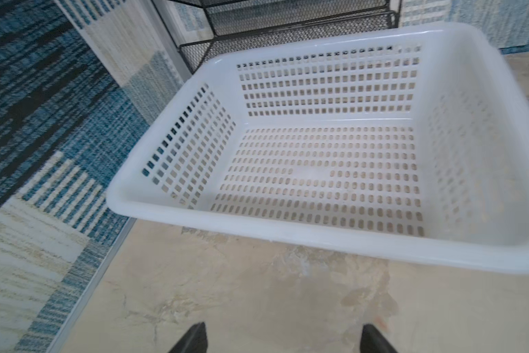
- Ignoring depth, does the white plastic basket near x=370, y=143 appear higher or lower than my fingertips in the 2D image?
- higher
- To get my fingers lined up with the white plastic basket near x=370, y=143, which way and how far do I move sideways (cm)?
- 12.1 cm to the right
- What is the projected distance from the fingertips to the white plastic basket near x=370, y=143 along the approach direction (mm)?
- 237 mm
